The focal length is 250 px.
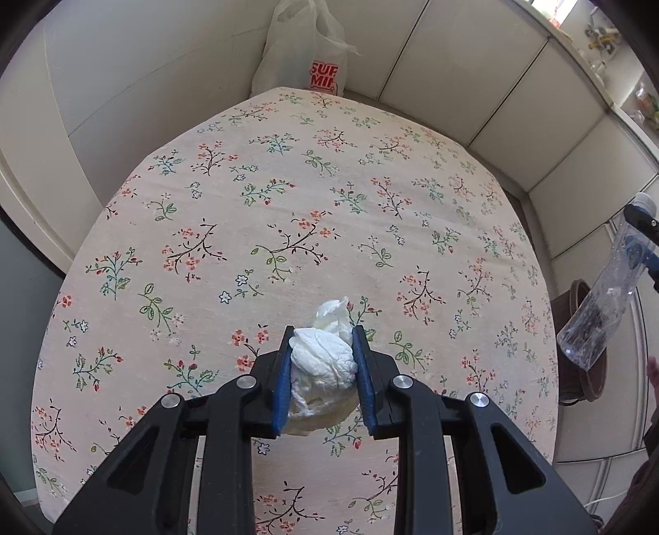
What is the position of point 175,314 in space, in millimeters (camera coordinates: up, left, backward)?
(-31, 110, -162)

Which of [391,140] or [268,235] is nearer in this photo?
[268,235]

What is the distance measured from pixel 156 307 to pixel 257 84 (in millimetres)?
704

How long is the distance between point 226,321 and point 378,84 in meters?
0.92

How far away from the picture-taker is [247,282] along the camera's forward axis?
18.8 cm

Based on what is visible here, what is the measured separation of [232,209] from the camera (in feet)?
0.70

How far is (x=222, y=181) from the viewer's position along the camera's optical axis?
0.22 metres

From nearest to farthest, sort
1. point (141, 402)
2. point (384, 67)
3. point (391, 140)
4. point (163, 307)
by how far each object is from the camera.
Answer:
point (141, 402), point (163, 307), point (391, 140), point (384, 67)

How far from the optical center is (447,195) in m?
0.31

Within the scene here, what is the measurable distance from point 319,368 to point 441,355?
157mm

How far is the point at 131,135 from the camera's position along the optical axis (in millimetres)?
277

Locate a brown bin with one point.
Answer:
(576, 312)

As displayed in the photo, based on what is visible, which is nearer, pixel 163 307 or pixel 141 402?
pixel 141 402

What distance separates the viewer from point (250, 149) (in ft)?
0.83

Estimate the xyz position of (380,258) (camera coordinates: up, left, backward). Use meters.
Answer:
(0.013, -0.051, -0.231)

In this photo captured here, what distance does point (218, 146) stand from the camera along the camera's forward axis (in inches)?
9.67

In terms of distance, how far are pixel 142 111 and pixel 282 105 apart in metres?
0.24

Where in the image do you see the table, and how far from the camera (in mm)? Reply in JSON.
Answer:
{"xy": [288, 196], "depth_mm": 235}

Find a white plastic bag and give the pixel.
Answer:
(305, 53)

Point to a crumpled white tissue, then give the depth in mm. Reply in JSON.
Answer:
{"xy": [323, 362], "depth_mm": 98}

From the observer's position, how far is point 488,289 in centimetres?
25.8

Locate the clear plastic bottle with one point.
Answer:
(606, 305)
